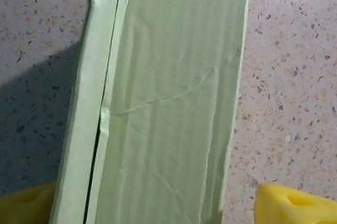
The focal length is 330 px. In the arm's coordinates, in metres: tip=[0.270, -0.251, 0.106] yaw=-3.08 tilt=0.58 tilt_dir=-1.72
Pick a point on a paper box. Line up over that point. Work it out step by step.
Paper box: pixel (175, 100)
Where the gripper would land: (162, 201)
Error right in the image ≈ 0.003 m
Error up in the image ≈ 0.029 m
Image right, in the arm's axes = (cos(yaw), sin(yaw)) = (cos(-3.08), sin(-3.08)) = (-0.998, -0.062)
Image up, in the arm's axes = (-sin(yaw), cos(yaw)) = (0.062, -0.998)
Move = error right × image right + error up × image up = 0.003 × (-0.998, -0.062) + 0.029 × (0.062, -0.998) = (-0.001, -0.029) m
Target = tip + move = (0.270, -0.251) + (-0.001, -0.029) = (0.269, -0.280) m
Distance to move = √((-0.001)² + (-0.029)²) = 0.029 m
Lined up to begin with (within 0.02 m)? 0.029 ≥ 0.02, so no
